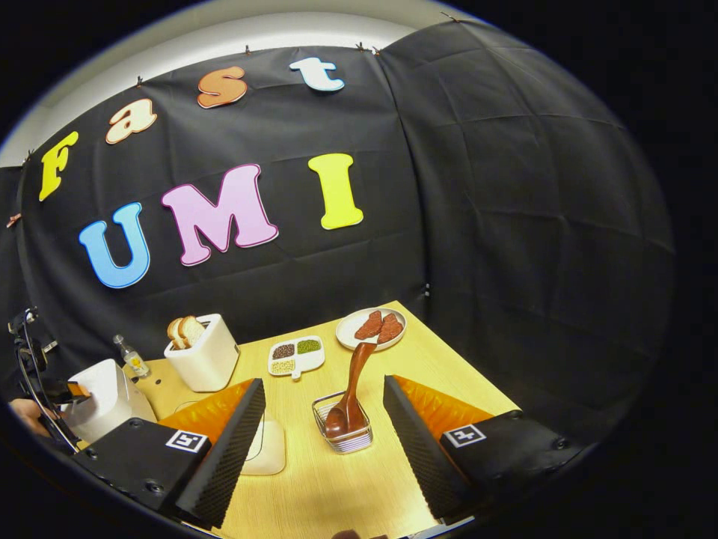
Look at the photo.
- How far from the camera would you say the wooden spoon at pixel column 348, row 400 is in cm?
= 31.4
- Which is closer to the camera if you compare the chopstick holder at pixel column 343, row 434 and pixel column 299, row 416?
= chopstick holder at pixel column 343, row 434
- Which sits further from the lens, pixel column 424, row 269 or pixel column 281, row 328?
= pixel column 424, row 269
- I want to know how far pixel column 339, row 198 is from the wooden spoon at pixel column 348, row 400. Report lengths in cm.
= 71.2
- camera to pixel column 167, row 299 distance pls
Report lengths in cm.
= 64.2
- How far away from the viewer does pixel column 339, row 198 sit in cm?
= 80.9
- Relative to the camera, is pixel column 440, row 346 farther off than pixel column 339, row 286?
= Nope.
